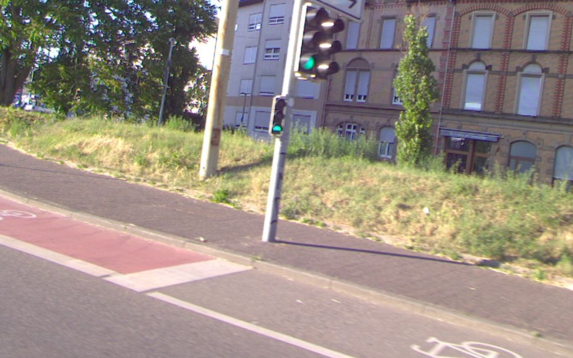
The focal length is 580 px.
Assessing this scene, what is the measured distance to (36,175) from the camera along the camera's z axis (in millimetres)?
11138

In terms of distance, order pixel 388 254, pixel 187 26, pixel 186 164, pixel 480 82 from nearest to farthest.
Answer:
pixel 388 254
pixel 186 164
pixel 187 26
pixel 480 82

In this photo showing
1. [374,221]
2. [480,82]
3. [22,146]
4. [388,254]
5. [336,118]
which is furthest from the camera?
[336,118]

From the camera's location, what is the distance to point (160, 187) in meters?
11.5

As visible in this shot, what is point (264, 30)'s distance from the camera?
46067 millimetres

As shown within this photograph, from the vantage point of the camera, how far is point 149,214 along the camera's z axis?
8.47 m

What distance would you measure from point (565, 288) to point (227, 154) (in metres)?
7.89

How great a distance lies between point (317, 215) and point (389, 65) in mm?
28750

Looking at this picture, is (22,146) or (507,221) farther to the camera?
(22,146)

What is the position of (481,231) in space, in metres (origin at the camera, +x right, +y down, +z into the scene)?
(2.81, 0.72, 8.27)

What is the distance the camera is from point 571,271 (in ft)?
23.5

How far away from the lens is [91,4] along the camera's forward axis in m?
25.4

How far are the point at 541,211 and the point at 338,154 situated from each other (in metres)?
5.42

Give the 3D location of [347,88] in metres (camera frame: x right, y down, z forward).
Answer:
(4.17, -5.98, 39.24)

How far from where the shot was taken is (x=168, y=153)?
13.2m

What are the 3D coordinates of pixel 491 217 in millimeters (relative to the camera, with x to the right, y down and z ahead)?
(3198, 565, 8944)

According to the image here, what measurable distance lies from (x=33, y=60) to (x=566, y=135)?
2672 cm

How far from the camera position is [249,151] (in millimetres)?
12907

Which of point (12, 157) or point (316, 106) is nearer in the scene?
point (12, 157)

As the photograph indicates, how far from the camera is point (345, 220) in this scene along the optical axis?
30.2 feet

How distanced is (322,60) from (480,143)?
34948mm

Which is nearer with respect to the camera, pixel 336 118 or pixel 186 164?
pixel 186 164

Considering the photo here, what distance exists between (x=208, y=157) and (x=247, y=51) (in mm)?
39637
